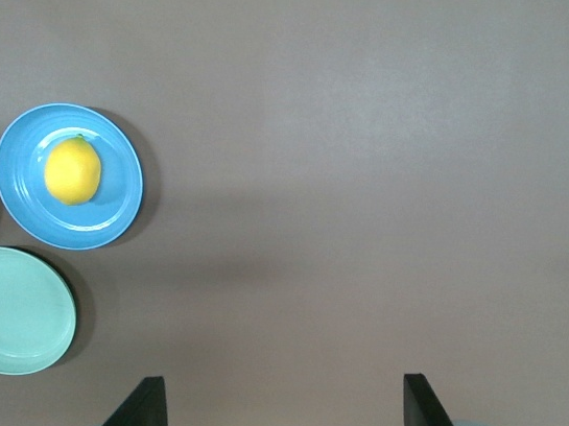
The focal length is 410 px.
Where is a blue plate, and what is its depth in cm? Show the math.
Pixel: (88, 226)
Edge pixels: (68, 103), (68, 249)
Size in the image = 249 - 103 = 146 px
Real size: about 20.0 cm
Depth = focal length * real size / size in the image = 410 * 20.0 / 146 = 56.2 cm
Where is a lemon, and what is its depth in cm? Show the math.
Pixel: (72, 174)
Edge pixels: (51, 194), (94, 150)
Size in the image = sqrt((94 - 51)^2 + (194 - 150)^2) = 62 px
Real size: about 7.8 cm
Depth = focal length * real size / size in the image = 410 * 7.8 / 62 = 51.6 cm
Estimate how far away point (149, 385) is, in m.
0.139
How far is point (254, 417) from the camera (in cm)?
64.4
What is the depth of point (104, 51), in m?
0.543
